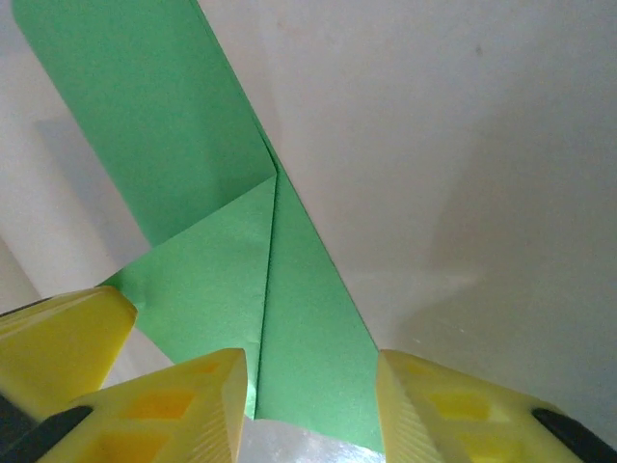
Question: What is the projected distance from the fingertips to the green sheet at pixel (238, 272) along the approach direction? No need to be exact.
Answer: About 4 cm along the axis.

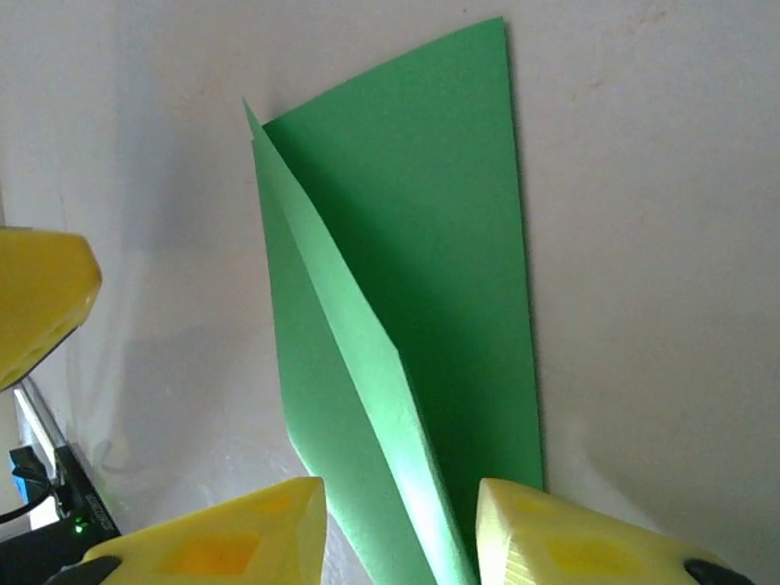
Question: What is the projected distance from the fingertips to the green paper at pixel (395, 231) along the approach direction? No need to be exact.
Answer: About 5 cm along the axis.

